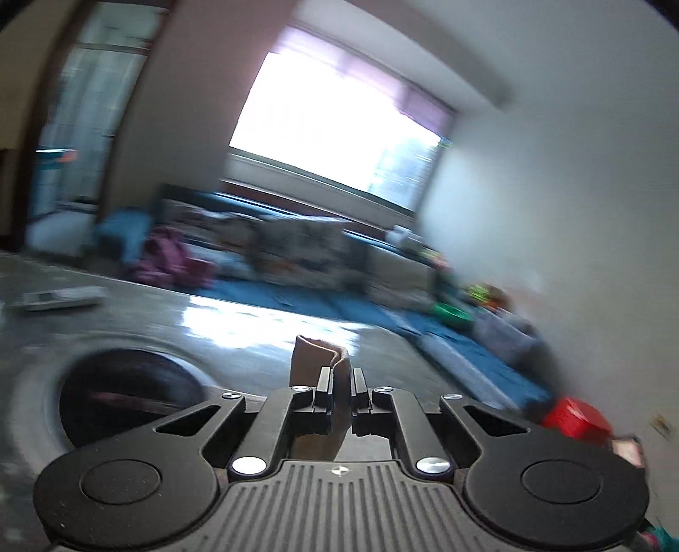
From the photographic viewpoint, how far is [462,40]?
176.5 centimetres

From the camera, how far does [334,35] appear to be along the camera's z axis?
6.754ft

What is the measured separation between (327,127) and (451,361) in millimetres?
2253

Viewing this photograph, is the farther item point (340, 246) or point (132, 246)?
point (340, 246)

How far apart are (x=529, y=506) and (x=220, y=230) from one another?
6.191 feet

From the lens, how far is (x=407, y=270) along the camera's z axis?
238.4cm

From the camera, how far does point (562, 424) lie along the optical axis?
1.192 metres

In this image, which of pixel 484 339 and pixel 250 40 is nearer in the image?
pixel 250 40

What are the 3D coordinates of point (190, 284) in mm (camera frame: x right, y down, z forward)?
(-699, -60, 1348)

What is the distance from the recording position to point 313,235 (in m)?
2.000

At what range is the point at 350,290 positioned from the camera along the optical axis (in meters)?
2.216

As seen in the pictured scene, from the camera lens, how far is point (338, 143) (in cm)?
269.3

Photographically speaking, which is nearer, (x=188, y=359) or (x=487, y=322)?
(x=188, y=359)

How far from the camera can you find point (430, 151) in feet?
9.972

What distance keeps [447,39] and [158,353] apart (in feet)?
9.294

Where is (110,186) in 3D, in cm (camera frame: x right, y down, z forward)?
(-145.7, -69.9, 149.4)

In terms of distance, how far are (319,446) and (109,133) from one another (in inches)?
169.26
